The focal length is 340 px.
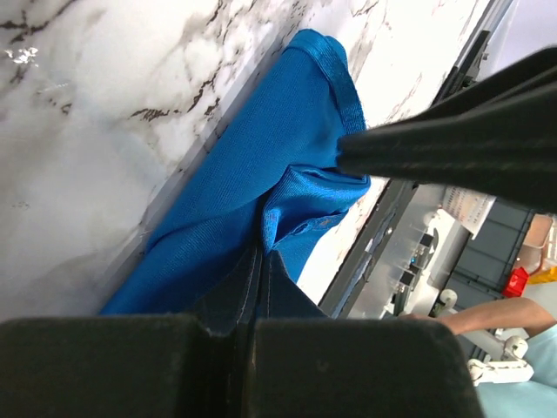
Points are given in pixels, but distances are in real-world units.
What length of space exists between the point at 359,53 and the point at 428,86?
180 mm

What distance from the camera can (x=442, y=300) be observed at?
41.70 inches

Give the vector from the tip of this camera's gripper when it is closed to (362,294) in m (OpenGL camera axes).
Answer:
(0.115, -0.089, -0.302)

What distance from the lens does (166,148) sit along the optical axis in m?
0.09

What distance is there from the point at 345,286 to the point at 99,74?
323 mm

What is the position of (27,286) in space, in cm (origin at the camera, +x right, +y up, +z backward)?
(-5.7, -1.6, -7.6)

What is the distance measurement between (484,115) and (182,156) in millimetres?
80

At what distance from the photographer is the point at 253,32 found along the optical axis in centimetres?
10.2

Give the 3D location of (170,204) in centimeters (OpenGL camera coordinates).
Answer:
(-3.3, 0.3, -10.2)

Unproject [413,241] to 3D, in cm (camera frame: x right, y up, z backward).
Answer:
(28.2, -6.0, -72.2)

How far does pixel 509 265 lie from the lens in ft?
6.93

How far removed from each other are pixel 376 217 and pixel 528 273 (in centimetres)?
227.8

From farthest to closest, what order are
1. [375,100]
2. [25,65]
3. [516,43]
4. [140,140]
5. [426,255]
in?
1. [426,255]
2. [516,43]
3. [375,100]
4. [140,140]
5. [25,65]

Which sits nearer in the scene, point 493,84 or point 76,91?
point 76,91

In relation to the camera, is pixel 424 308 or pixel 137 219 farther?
pixel 424 308

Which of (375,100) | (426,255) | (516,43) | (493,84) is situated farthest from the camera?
(426,255)

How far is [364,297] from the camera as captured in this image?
47.5cm

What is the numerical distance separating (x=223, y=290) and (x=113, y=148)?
4.5 cm

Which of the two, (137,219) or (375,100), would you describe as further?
(375,100)

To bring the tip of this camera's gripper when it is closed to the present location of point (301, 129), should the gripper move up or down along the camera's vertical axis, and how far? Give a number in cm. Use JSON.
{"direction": "up", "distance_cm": 4.8}

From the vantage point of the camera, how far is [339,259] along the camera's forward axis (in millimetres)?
295

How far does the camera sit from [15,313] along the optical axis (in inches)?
2.99

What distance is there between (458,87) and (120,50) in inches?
16.84

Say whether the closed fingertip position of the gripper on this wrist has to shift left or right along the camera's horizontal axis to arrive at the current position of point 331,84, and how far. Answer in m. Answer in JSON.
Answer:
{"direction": "right", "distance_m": 0.024}

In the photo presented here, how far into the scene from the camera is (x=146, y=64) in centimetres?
7.8

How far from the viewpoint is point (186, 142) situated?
9.8 cm

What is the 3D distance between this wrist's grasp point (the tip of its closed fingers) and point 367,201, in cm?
16.6
